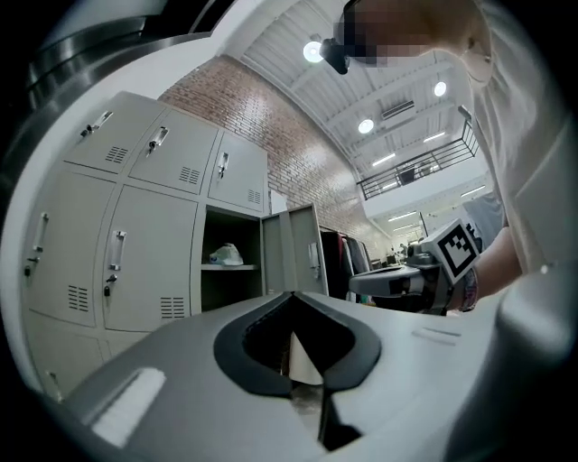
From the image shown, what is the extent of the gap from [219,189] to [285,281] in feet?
1.475

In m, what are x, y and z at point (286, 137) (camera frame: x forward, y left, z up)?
(1.944, 0.042, 1.465)

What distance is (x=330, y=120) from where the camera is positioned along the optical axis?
338.0 cm

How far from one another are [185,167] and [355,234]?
3.093m

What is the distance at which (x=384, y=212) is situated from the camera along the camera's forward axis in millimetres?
3726

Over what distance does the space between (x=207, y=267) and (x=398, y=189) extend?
5.001 m

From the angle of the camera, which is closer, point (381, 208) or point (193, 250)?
point (193, 250)

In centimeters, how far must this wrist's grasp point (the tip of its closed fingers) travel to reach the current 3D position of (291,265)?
39.5

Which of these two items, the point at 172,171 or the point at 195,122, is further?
the point at 195,122

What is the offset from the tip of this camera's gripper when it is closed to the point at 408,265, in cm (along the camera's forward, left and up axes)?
(7.5, -19.6, -1.0)

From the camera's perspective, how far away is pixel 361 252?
1.426m

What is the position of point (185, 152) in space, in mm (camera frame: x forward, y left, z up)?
(421, 411, 302)

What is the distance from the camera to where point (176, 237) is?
1.146 feet

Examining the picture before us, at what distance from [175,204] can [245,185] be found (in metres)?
0.314

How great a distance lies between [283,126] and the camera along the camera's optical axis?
1983 mm

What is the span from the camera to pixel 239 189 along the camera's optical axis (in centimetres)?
57.6

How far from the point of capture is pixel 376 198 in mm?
3934

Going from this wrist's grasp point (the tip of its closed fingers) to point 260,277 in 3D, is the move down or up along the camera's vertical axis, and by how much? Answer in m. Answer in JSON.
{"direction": "down", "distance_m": 0.165}

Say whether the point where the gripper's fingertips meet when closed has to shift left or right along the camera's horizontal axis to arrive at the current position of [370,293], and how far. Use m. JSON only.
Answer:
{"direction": "right", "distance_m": 0.107}

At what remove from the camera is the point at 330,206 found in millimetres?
2334

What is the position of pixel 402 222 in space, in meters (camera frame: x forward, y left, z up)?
(4.150, -4.129, 0.236)

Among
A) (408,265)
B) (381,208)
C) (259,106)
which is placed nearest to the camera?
(408,265)

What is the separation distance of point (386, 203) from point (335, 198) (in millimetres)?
2435

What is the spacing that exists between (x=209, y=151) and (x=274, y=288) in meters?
0.651

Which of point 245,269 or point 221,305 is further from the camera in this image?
point 221,305

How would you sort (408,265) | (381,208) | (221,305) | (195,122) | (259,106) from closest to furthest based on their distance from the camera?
1. (408,265)
2. (195,122)
3. (221,305)
4. (259,106)
5. (381,208)

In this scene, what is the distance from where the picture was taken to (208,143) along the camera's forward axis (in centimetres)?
50.6
